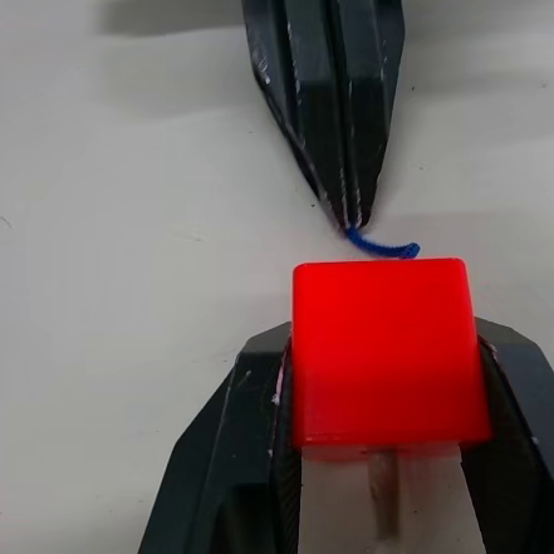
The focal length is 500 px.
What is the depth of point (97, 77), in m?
0.134
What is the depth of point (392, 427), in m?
0.071
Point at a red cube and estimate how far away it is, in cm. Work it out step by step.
Pixel: (386, 357)
Edges: (383, 261), (392, 447)
Size in pixels = √((392 - 383)² + (447 - 261)²) = 186 px
Real size ≈ 2.9 cm
Depth = focal length · real size / size in pixels = 500 · 2.9 / 186 = 7.8 cm
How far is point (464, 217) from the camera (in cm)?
11.3
